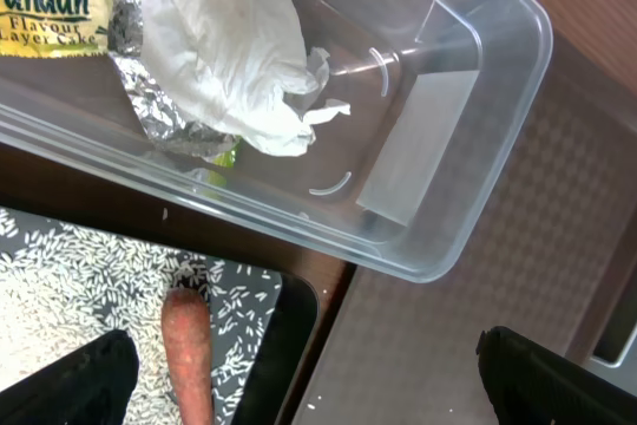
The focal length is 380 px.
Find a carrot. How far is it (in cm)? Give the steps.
Pixel: (185, 314)
Edges: (166, 357), (210, 356)
Size in pixels = √((210 − 166)² + (357 − 356)²) = 44 px
Actual size ≈ 2.4 cm
Distance from the camera = focal length × actual size / size in pixels = 380 × 2.4 / 44 = 20.7 cm
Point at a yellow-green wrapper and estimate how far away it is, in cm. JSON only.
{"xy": [27, 28], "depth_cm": 17.0}
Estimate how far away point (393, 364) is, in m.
0.310
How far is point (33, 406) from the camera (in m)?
0.062
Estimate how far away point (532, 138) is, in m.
0.306
